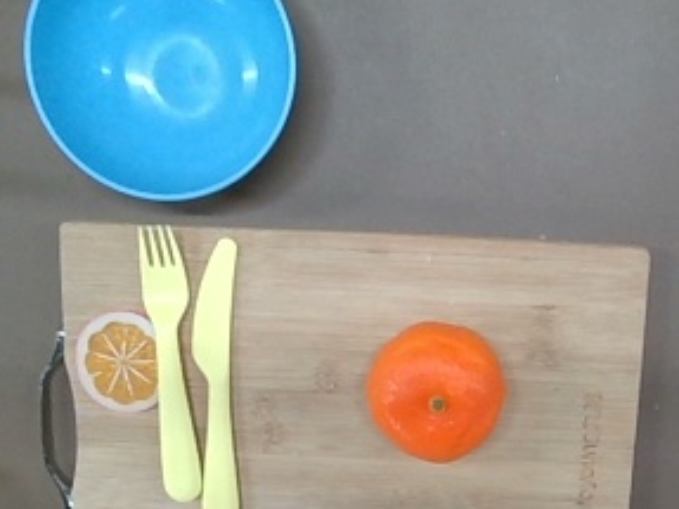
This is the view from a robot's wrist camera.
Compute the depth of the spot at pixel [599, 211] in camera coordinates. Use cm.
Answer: about 51.7 cm
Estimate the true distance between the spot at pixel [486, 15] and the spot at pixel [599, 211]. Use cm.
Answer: about 12.5 cm
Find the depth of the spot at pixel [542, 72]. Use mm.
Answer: about 517 mm
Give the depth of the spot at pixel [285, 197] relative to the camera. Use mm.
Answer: about 540 mm
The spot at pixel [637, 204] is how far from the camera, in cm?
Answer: about 51.4 cm
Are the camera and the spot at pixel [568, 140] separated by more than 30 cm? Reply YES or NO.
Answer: YES
